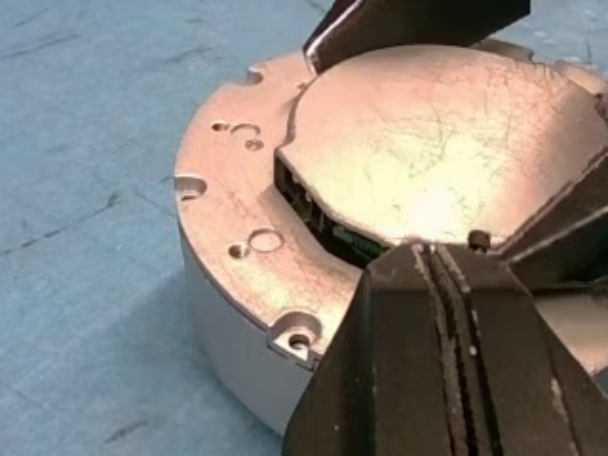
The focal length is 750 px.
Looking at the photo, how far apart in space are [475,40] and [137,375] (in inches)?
3.67

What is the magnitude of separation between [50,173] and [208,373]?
7.4 centimetres

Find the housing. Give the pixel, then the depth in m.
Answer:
(240, 323), 0.111 m

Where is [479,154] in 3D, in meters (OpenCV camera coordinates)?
(0.027, -0.011, 0.115)

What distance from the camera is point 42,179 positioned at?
0.591ft

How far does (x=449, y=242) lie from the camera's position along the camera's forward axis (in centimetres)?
10.4

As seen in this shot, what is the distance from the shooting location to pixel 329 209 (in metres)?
0.111

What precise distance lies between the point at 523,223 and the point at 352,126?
32mm

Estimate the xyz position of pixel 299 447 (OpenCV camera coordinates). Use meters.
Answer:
(0.000, 0.020, 0.067)

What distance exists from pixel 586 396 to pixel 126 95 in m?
0.170

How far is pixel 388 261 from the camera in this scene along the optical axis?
9.2 cm

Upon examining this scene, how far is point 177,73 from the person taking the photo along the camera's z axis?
0.724 feet

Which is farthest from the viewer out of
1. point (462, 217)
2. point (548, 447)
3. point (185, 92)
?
point (185, 92)

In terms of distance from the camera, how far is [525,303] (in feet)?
0.253

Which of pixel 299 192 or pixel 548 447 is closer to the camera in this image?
pixel 548 447

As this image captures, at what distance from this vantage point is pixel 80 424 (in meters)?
0.127

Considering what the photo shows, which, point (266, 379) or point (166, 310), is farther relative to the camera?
point (166, 310)

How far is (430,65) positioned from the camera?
134 mm
